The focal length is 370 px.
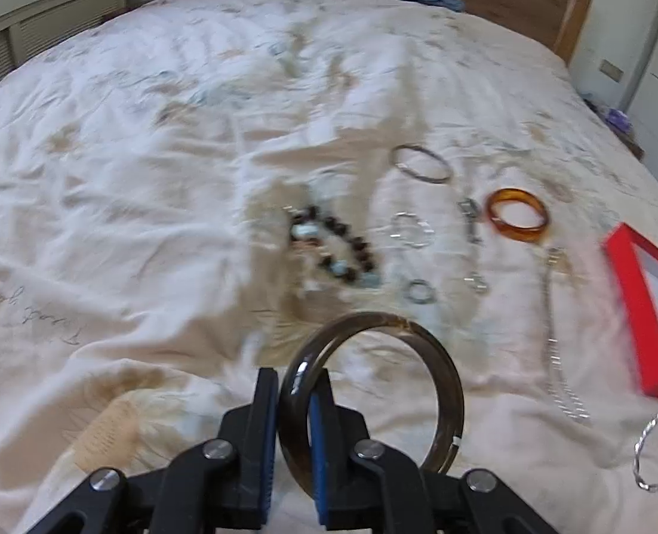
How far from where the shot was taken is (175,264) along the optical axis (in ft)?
0.712

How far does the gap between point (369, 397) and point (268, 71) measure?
45.2 centimetres

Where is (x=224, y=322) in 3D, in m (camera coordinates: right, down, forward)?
(-0.058, 0.031, 0.198)

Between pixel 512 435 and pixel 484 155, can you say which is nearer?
pixel 512 435

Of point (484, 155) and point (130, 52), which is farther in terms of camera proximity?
point (130, 52)

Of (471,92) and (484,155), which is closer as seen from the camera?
(484,155)

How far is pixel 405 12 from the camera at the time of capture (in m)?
1.026

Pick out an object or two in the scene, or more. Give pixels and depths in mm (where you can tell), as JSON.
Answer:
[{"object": "bed", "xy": [72, 215], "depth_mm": 238}, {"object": "dark bangle", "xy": [371, 397]}]

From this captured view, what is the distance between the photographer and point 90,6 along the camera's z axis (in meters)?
1.111

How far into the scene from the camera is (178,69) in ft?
1.579

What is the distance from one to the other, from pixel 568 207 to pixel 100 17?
199.0 centimetres

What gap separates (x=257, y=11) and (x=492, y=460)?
1084 millimetres

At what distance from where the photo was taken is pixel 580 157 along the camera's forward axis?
54.3cm

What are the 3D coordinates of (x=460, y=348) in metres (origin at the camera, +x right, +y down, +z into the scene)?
(0.091, 0.055, 0.237)

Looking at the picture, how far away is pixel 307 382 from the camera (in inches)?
4.27

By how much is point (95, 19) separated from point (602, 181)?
2.011 meters

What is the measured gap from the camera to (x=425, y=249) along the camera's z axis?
301mm

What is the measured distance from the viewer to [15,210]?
8.93 inches
